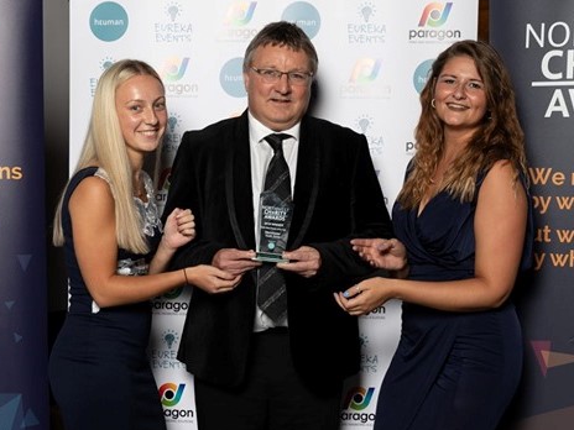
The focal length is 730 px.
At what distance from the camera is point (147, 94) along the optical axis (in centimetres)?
232

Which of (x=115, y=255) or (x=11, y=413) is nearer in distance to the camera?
(x=115, y=255)

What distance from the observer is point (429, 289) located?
2.24m

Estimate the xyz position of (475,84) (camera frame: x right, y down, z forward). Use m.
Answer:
(0.57, -0.39, 2.23)

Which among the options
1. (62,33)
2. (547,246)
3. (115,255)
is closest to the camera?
(115,255)

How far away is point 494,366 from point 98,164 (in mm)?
1374

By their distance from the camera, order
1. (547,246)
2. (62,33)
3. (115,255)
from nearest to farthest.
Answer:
(115,255)
(547,246)
(62,33)

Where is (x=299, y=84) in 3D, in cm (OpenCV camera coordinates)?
(4, -42, 235)

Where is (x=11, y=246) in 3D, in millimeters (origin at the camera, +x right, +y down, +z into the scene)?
(-1058, 121, 2778)

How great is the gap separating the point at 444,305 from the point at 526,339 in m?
0.72

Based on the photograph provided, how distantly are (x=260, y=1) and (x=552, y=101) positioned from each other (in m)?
1.13

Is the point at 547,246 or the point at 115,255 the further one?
the point at 547,246

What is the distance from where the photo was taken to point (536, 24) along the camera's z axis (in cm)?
269

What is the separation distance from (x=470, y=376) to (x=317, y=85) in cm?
119

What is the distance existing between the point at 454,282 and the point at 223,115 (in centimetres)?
109

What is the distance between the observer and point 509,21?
2740 millimetres

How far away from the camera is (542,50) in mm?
2679

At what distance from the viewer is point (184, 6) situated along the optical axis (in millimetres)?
2734

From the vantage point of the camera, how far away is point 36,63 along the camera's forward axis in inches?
109

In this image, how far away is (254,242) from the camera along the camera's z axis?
2382 millimetres

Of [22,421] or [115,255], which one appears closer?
[115,255]

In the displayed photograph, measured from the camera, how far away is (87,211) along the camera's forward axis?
2242 mm

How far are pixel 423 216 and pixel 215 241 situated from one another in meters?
0.67
